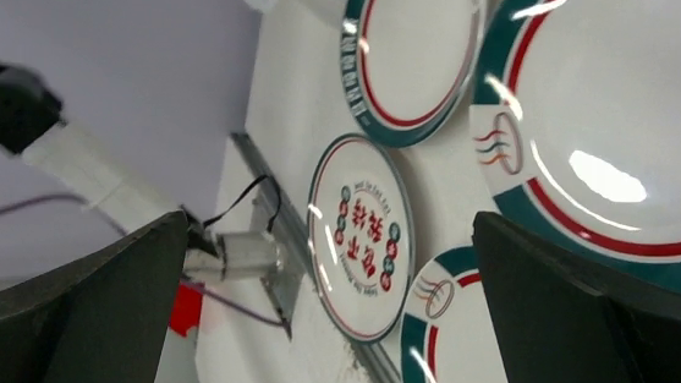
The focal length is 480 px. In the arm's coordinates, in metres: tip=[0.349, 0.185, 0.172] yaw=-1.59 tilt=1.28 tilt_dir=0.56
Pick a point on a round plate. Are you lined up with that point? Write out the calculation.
Round plate: at (358, 215)
Going straight down, the gripper lands at: (652, 208)
Error right in the image ≈ -0.285 m
Error up in the image ≈ -0.013 m
Image right, in the arm's axes = (cos(yaw), sin(yaw)) = (cos(-1.59), sin(-1.59)) = (-0.019, -1.000)
Image up, in the arm's axes = (-sin(yaw), cos(yaw)) = (1.000, -0.019)
Move = error right × image right + error up × image up = -0.285 × (-0.019, -1.000) + (-0.013) × (1.000, -0.019) = (-0.008, 0.285) m
Target = tip + move = (0.349, 0.185) + (-0.008, 0.285) = (0.341, 0.470) m
Distance to move = √((-0.008)² + 0.285²) = 0.285 m
Lined up (within 0.02 m)? 0.285 ≥ 0.02, so no
